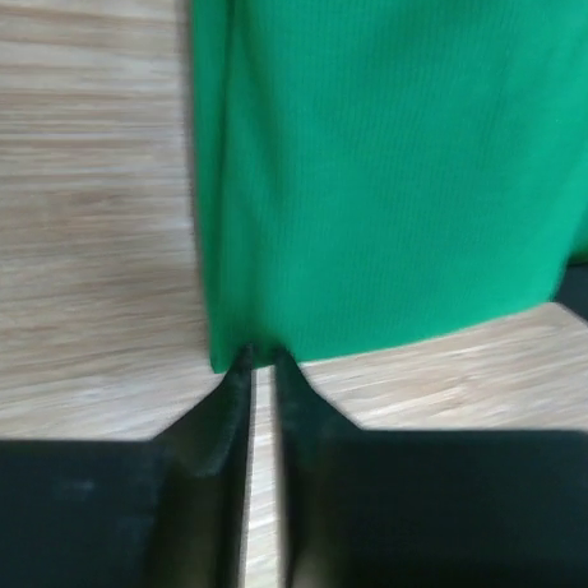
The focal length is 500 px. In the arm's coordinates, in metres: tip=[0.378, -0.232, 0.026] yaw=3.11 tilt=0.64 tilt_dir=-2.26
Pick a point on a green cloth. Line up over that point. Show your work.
Green cloth: pixel (412, 148)
Where the gripper would land: (255, 345)
Gap right in the image ≈ 0.049 m
Gap up in the image ≈ 0.059 m
Image right, in the arm's axes = (cos(yaw), sin(yaw)) = (cos(3.11), sin(3.11)) = (-1.000, 0.032)
Image up, in the arm's axes = (-sin(yaw), cos(yaw)) = (-0.032, -1.000)
Move = gap right * image right + gap up * image up = 0.049 * (-1.000, 0.032) + 0.059 * (-0.032, -1.000) = (-0.051, -0.057) m
New position = tip + move = (0.378, -0.232) + (-0.051, -0.057) = (0.327, -0.289) m
Length of the move = sqrt((-0.051)^2 + (-0.057)^2) = 0.076 m
Lined up before the move (within 0.02 m)? 0.076 >= 0.02, so no
